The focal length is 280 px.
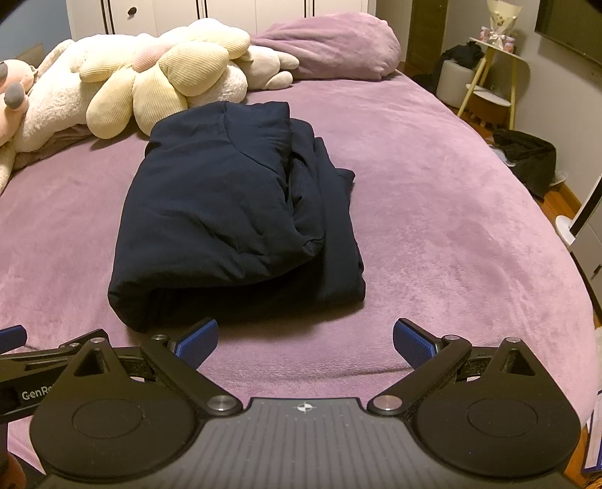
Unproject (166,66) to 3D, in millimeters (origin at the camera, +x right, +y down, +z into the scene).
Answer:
(-343, -468, 517)

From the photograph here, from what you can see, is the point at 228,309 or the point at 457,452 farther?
the point at 228,309

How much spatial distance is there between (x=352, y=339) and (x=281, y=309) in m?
0.07

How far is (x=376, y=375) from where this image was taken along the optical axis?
235 millimetres

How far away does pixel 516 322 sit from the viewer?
0.25m

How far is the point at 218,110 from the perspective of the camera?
1.176ft

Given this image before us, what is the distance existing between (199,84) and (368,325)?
24.86 inches

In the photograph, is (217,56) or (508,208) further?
(217,56)

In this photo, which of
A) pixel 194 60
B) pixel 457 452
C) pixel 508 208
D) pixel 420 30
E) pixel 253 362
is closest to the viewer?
pixel 457 452

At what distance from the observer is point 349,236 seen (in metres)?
0.28

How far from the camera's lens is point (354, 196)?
39.2 centimetres

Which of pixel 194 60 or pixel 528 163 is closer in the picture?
pixel 194 60

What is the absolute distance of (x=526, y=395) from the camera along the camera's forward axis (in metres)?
0.05

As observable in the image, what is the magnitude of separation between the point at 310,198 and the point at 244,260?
0.10 metres

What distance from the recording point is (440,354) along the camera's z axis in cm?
7.4

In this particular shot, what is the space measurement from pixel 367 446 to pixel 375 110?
0.69 m

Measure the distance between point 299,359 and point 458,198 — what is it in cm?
33.6

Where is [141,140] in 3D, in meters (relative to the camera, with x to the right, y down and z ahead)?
(-0.410, -0.284, 0.574)

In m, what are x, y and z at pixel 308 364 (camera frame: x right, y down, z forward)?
(0.003, 0.101, 0.243)

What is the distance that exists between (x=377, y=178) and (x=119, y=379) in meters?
0.43

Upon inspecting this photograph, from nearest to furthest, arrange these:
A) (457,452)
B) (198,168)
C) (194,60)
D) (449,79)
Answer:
(457,452), (198,168), (194,60), (449,79)

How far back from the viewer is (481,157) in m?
0.46

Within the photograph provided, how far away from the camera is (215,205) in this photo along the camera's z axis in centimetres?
25.6
